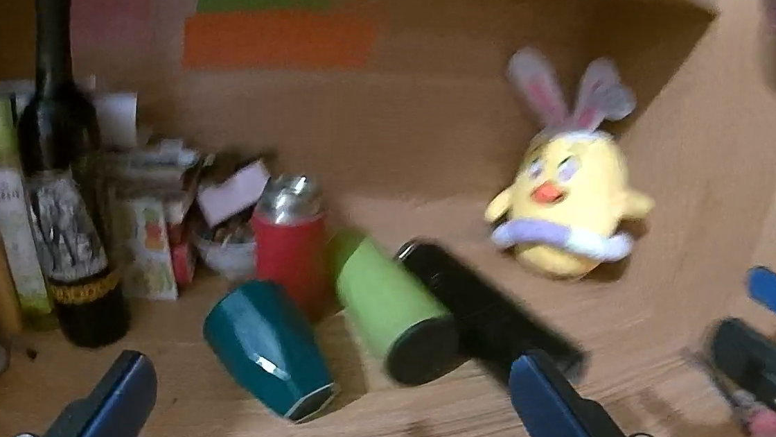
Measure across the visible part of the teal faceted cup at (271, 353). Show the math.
True size ≈ 6.5 cm
Endpoints: (234, 380), (310, 327)
Size in the image = √((310 - 234)² + (380 - 327)²) = 93 px
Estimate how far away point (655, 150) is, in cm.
39.7
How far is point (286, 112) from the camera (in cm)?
46.9
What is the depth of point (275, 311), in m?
0.289
